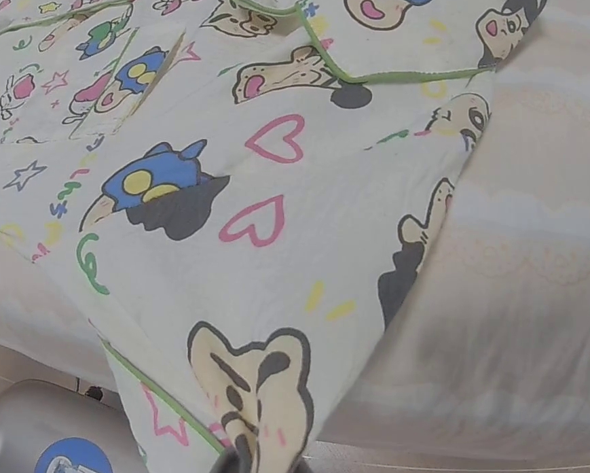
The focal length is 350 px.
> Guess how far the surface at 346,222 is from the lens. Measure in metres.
0.110 metres or so.
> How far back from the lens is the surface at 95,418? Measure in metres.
Close to 0.290 metres.
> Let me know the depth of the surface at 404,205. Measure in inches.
I'd say 4.4 inches.
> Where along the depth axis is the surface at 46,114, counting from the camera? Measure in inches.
Estimated at 7.2 inches.
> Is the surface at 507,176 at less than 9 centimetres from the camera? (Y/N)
N.
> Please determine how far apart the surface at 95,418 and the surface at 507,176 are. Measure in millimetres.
~386 millimetres
